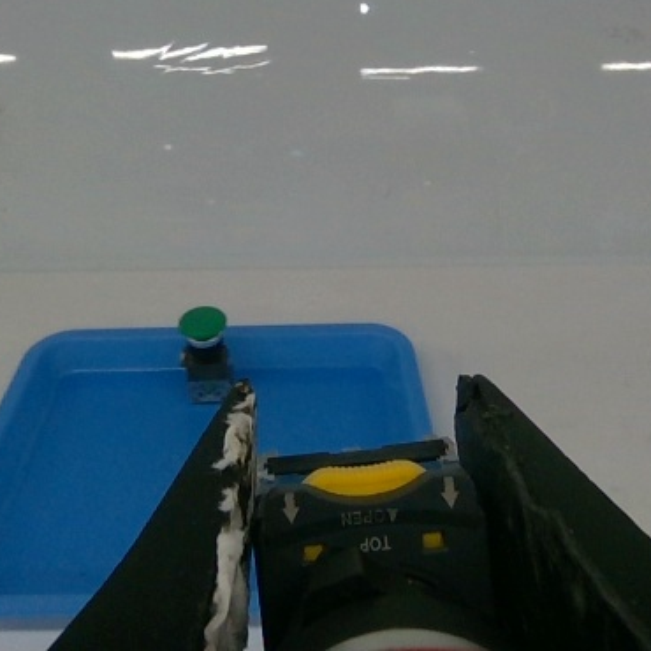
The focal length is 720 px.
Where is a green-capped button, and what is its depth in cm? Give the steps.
Pixel: (199, 324)
Edge pixels: (178, 327), (226, 327)
Apparent span = 226 − 178 = 48 px
Real span ≈ 3.6 cm
Depth = focal length × real span ÷ apparent span = 720 × 3.6 ÷ 48 = 54.0 cm
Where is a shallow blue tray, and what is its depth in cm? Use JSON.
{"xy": [74, 512], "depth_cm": 48.9}
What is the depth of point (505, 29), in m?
0.72
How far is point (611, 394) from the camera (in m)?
0.58
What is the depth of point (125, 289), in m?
0.73
